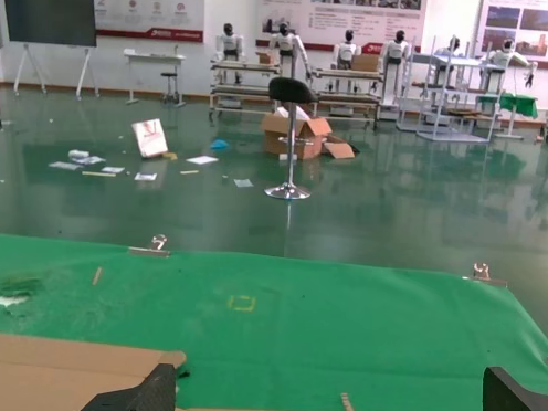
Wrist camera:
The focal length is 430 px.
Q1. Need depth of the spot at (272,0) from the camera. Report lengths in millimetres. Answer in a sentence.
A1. Measured from the camera, the spot at (272,0) is 5435 millimetres away.

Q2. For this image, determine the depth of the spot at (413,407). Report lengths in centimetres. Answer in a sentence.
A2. Looking through the camera, the spot at (413,407) is about 45.8 centimetres away.

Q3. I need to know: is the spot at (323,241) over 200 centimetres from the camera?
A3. Yes

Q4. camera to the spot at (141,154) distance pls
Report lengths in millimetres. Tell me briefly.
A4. The spot at (141,154) is at a depth of 4081 millimetres.

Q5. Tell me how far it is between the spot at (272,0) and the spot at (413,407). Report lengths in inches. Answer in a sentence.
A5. The vector from the spot at (272,0) to the spot at (413,407) has a length of 225.6 inches.

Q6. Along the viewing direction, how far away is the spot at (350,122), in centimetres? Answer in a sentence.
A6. The range from the camera to the spot at (350,122) is 567.3 centimetres.

